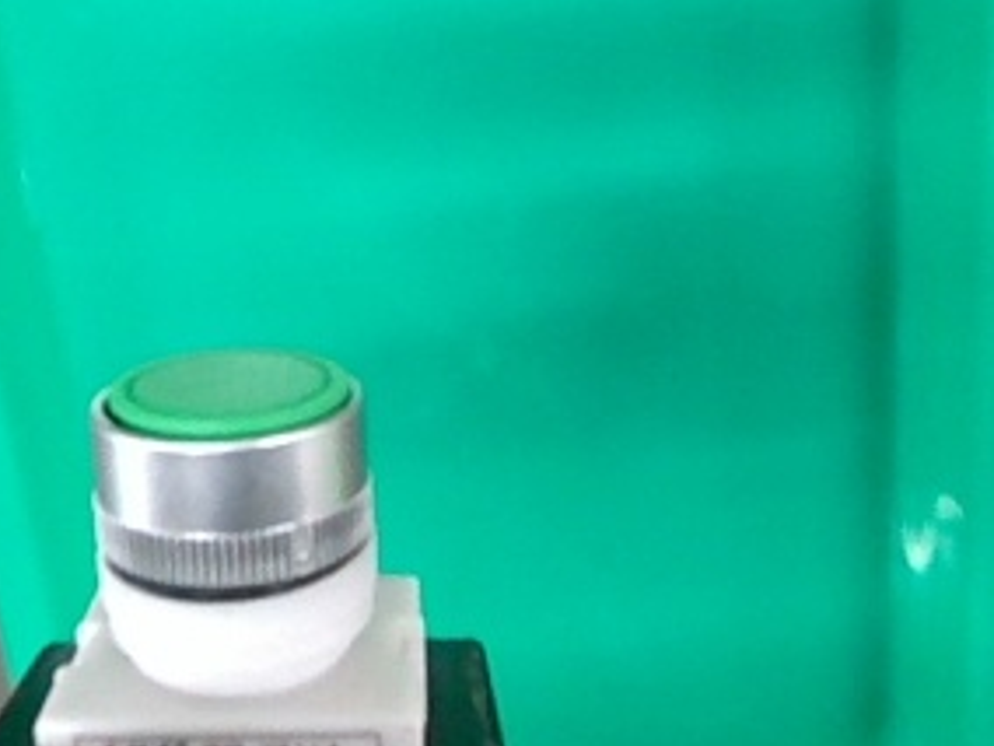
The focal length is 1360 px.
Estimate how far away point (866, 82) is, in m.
0.324
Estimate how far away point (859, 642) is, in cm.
37.6
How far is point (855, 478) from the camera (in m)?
0.358
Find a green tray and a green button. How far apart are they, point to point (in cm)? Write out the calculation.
Green tray: pixel (540, 36), depth ≈ 32.2 cm
Green button: pixel (239, 390), depth ≈ 14.0 cm
Gap across the image ≈ 8.8 cm
Depth gap = 32.2 − 14.0 = 18.2 cm
Straight-line distance = √(gap across the image² + depth gap²) = √(8.8² + 18.2²) = 20.2 cm
